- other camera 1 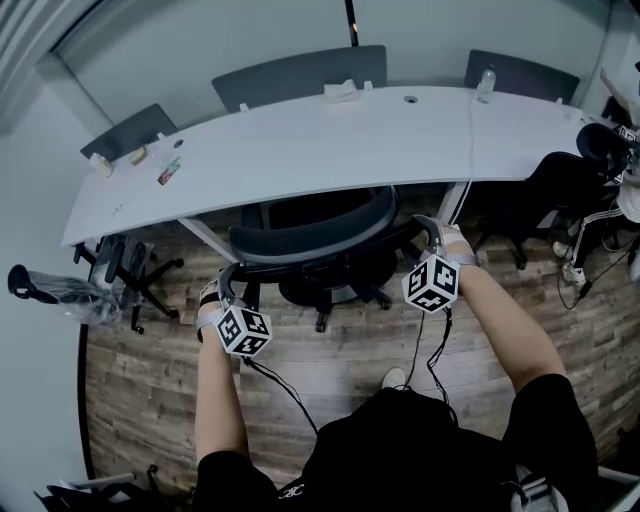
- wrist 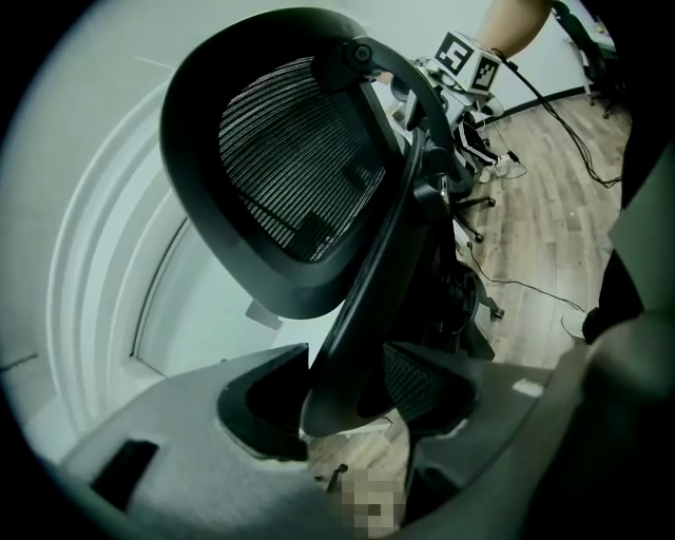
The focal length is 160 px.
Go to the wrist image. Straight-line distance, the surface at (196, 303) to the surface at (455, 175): 200.2 centimeters.
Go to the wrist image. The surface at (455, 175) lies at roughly 80.9 centimeters from the camera.
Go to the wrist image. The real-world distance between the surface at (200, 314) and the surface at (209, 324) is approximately 9.6 centimeters.
